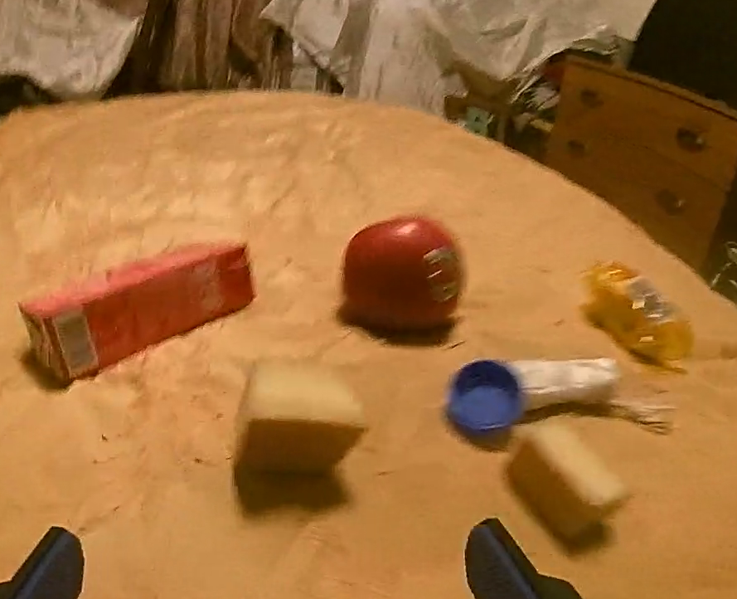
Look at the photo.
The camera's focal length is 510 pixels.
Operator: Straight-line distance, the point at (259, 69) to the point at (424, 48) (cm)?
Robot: 80.9 cm
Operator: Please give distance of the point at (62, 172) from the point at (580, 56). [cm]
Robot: 176.5 cm
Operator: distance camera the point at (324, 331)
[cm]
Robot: 30.1 cm
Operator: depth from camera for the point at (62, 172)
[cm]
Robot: 54.4 cm
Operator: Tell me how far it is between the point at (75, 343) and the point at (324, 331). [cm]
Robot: 14.3 cm
